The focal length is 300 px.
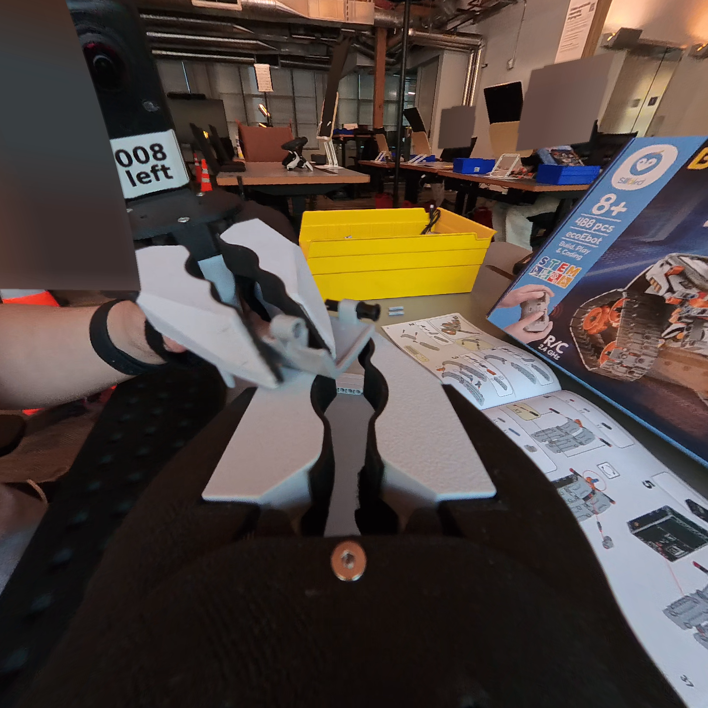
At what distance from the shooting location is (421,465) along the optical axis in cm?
7.1

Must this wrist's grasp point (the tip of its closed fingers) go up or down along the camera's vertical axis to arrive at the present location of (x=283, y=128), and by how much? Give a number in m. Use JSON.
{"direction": "up", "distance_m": 1.843}

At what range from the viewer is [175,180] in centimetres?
17.5

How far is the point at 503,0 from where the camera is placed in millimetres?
4820

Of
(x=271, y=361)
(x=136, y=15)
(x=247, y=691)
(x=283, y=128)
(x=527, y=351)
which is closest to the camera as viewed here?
(x=247, y=691)

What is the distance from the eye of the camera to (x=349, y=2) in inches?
192.15

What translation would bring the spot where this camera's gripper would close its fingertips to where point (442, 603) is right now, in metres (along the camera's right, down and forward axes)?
(0.015, 0.051, -0.108)

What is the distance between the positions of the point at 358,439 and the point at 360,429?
0.012 meters

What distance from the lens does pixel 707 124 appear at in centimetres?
476.1

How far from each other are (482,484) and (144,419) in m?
0.271

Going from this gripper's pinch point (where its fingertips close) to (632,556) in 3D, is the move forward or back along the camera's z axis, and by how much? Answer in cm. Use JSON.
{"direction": "forward", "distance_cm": 2.9}

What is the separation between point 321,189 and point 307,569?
1.733 metres

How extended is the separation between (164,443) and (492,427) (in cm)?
23.8

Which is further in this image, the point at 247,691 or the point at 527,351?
the point at 527,351

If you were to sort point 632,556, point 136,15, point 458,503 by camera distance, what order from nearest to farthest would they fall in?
1. point 458,503
2. point 136,15
3. point 632,556

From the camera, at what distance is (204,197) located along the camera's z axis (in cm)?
17.6

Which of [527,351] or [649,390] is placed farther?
[527,351]

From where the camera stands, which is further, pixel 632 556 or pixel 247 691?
pixel 632 556

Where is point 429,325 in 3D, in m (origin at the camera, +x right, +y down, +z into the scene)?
(0.106, -0.039, 0.416)

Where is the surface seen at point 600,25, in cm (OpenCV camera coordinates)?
(196.7, -262.3, 237.0)

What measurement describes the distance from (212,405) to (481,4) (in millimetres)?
7528

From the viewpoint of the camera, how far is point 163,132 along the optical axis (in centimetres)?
15.5

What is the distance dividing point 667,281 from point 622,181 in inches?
4.89

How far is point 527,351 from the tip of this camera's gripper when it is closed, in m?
0.289

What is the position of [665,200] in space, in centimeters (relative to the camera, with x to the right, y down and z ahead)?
(27.6, -13.6, 26.3)

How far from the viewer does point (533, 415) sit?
0.876 feet

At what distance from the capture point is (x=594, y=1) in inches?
89.06
